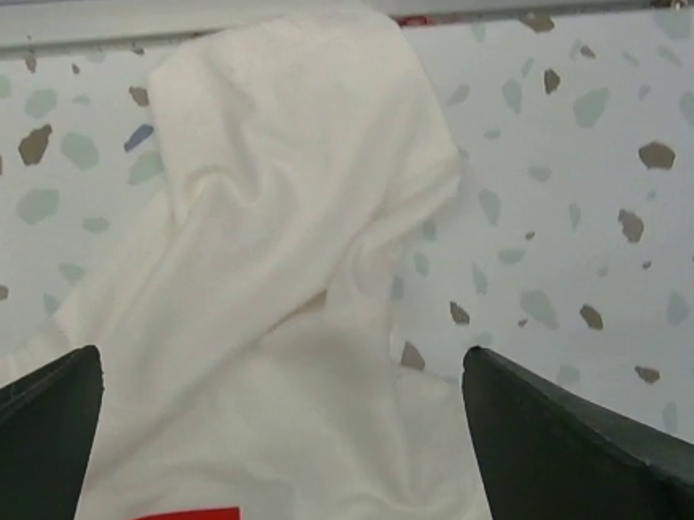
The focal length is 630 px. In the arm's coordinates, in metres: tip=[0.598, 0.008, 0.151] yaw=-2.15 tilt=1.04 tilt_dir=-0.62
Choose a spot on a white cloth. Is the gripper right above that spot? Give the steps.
White cloth: at (236, 315)
Where the gripper would land: (260, 377)
Error right in the image ~ -0.012 m
Error up in the image ~ 0.027 m
Image right, in the arm's axes = (cos(yaw), sin(yaw)) = (cos(-2.15), sin(-2.15)) = (-0.547, -0.837)
Image up, in the arm's axes = (-sin(yaw), cos(yaw)) = (0.837, -0.547)
Move = error right * image right + error up * image up = -0.012 * (-0.547, -0.837) + 0.027 * (0.837, -0.547) = (0.029, -0.005) m
Goal = tip + move = (0.598, 0.008) + (0.029, -0.005) = (0.627, 0.003) m
Length of the move = sqrt(0.029**2 + (-0.005)**2) = 0.029 m
Lined up (within 0.02 m)? 0.029 >= 0.02, so no
